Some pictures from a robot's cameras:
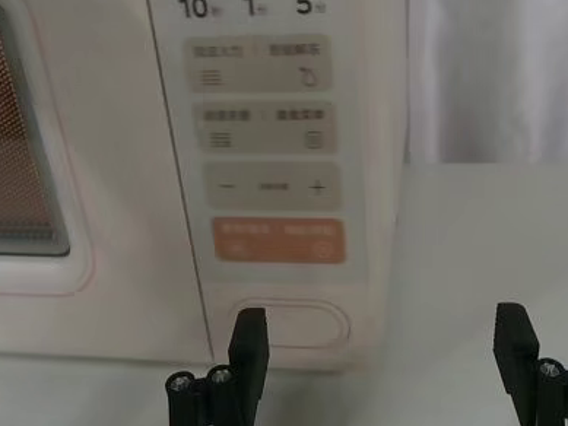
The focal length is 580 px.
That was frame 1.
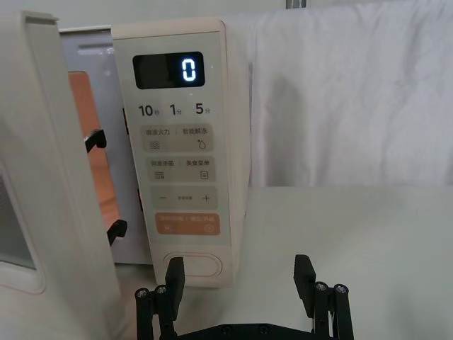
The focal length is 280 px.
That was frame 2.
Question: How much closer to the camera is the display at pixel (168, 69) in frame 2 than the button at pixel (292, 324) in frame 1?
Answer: 67 millimetres

